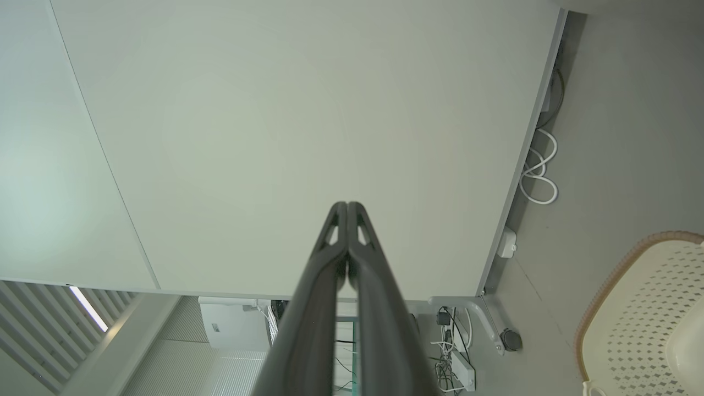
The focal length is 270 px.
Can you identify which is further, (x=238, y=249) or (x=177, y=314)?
(x=177, y=314)

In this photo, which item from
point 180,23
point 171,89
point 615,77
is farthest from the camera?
point 171,89

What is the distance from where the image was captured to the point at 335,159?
0.735 m

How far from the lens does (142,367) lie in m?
2.494

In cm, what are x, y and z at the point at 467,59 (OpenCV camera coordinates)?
(27.2, -31.5, 61.1)

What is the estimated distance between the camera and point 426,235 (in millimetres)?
848

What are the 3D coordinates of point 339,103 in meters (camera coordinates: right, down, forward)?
(-0.025, -0.228, 0.665)

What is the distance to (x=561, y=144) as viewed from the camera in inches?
26.32

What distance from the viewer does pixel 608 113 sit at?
1.754 feet

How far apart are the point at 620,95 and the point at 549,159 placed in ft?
0.750

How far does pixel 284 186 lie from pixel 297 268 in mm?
314

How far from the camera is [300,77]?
0.638 metres

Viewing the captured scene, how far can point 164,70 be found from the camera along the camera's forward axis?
24.63 inches

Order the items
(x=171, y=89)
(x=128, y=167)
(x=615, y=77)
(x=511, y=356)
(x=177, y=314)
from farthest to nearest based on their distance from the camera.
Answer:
(x=177, y=314) → (x=511, y=356) → (x=128, y=167) → (x=171, y=89) → (x=615, y=77)

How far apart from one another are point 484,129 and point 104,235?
121.9 cm

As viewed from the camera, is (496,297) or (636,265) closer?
(636,265)

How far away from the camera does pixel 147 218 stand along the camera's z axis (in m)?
0.827

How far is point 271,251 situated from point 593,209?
86.9 cm

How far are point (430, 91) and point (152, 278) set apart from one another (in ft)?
3.656

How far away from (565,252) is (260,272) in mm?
905

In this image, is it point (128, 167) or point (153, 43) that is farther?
point (128, 167)

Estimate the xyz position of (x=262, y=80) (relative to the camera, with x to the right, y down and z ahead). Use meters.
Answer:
(-0.208, -0.275, 0.640)

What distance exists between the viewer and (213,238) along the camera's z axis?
0.869 m
